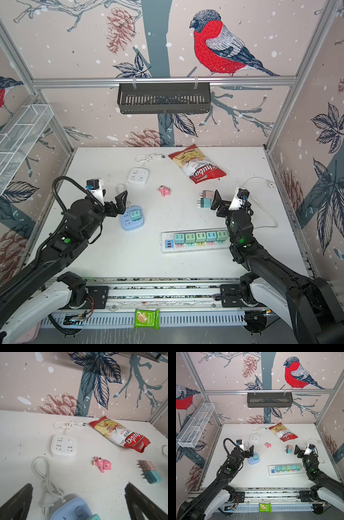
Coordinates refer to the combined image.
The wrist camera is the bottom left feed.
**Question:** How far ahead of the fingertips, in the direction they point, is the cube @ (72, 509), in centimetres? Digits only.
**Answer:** 6.7

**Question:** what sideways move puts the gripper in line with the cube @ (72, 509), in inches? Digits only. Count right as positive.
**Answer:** -0.5

